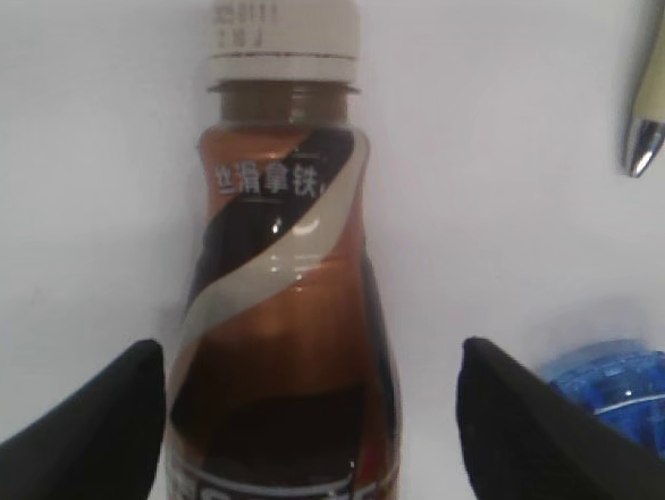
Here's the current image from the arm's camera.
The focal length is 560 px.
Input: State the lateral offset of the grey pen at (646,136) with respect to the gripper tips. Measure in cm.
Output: right: 8.8 cm
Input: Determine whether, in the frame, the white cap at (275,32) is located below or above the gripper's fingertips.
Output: above
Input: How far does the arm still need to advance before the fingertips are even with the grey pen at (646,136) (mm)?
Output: roughly 47 mm
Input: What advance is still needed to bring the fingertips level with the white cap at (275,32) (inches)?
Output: roughly 0.4 in
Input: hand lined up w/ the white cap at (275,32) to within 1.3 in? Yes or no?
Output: no
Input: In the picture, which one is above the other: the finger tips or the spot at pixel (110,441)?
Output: the finger tips
